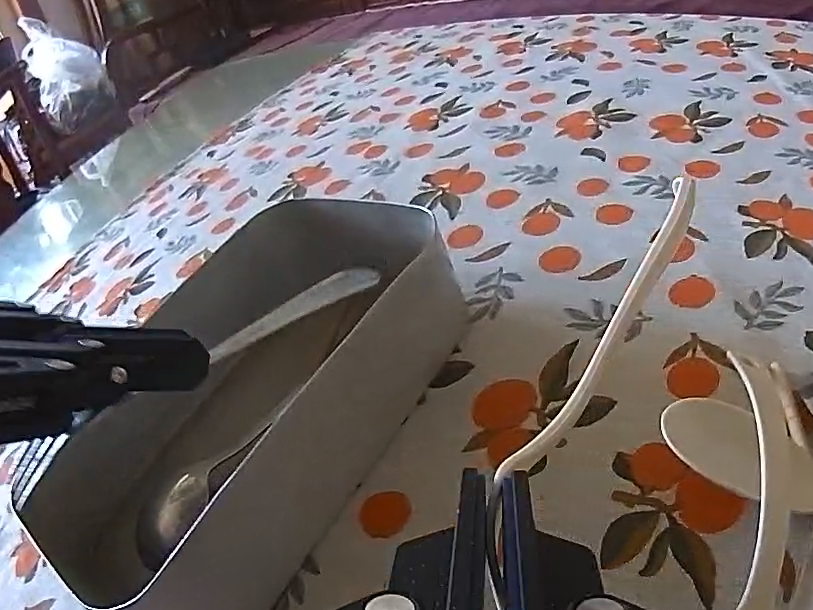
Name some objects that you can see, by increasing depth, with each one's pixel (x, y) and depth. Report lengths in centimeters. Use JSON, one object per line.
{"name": "metal spoon", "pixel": [165, 517], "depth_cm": 23.8}
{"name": "clear plastic bag", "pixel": [76, 89], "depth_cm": 147.9}

